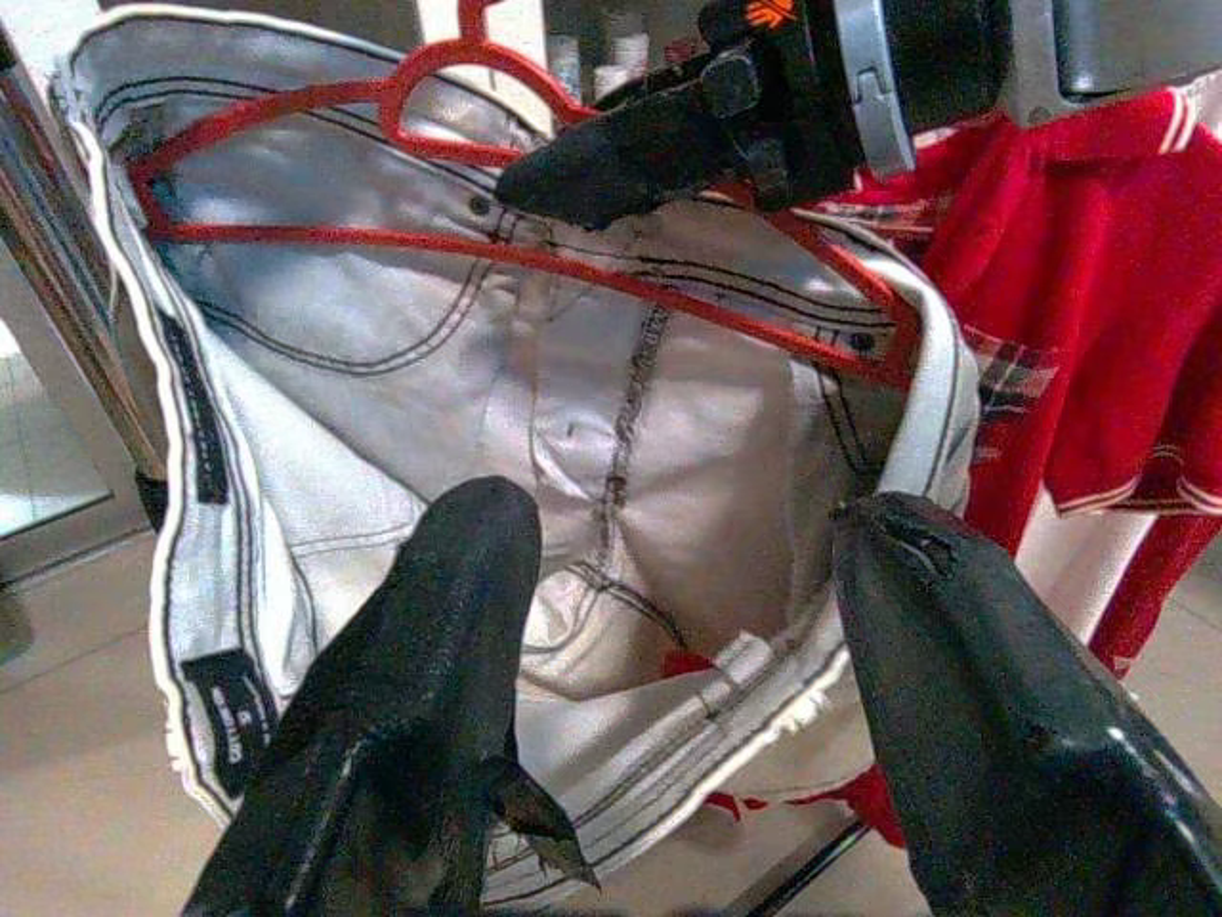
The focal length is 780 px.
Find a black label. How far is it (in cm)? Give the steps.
Position in the image: (205, 434)
Edge pixels: (179, 325), (216, 503)
Size in pixels = √((216 − 179)² + (503 − 325)²) = 182 px
Actual size ≈ 5.1 cm
Depth = focal length × actual size / size in pixels = 780 × 5.1 / 182 = 21.9 cm
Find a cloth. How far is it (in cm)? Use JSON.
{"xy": [340, 383], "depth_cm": 35.5}
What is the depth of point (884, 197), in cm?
41.3
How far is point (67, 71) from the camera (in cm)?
21.2
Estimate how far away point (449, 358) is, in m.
0.349
